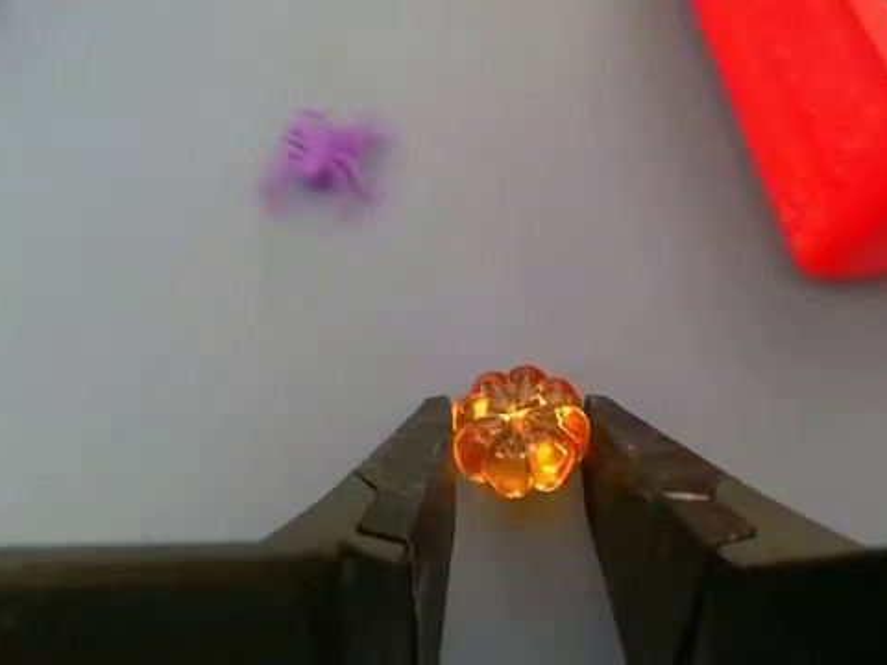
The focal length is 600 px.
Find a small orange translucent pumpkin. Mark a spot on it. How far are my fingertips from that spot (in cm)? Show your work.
Where the fingertips would meet: at (517, 434), depth ~ 10.9 cm
Small orange translucent pumpkin: at (522, 422), depth ~ 10.1 cm
Ahead = object depth - fingertip depth = 10.1 - 10.9 = -0.8 cm
Right of the fingertips ~ 0.0 cm
Down from the fingertips ~ -0.3 cm
Straight-line distance = sqrt(ahead**2 + right**2 + down**2) = sqrt((-0.8)**2 + 0.0**2 + (-0.3)**2) = 0.9 cm
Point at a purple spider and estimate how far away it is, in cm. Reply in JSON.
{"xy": [324, 146], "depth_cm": 14.9}
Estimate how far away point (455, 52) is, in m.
0.16
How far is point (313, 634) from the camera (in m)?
0.04
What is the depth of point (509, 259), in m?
0.13
